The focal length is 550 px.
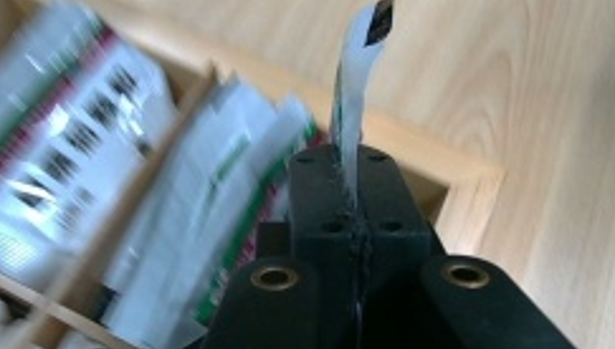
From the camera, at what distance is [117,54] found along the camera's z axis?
146 millimetres

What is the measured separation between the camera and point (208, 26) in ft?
0.821

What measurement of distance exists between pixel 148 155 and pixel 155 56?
31 millimetres

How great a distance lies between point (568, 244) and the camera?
0.217m

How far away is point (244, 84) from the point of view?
0.140 metres

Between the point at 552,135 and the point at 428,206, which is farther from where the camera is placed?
the point at 552,135

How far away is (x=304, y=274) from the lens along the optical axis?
0.076m

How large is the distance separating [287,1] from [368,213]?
19.5cm

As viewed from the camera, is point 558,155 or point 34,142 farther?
point 558,155

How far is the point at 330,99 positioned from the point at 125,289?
0.228 feet

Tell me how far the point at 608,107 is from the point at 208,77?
195mm

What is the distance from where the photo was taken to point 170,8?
25.3 cm

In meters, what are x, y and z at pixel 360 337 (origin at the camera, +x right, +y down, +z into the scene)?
(0.008, 0.026, 0.085)

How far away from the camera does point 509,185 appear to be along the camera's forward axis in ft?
0.745

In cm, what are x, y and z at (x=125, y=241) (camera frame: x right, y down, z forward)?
(-4.2, 1.6, 12.6)

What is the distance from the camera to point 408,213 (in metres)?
0.088

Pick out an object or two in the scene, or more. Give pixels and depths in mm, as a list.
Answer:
- thin packet (358, 64): 100 mm
- box (446, 173): 138 mm

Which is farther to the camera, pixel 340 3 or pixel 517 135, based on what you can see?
pixel 340 3
